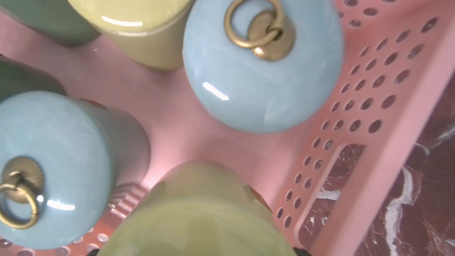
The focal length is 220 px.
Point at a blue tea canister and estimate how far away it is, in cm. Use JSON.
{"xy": [264, 44], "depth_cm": 9.3}
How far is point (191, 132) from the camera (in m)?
0.195
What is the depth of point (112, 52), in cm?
19.5
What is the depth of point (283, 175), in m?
0.192
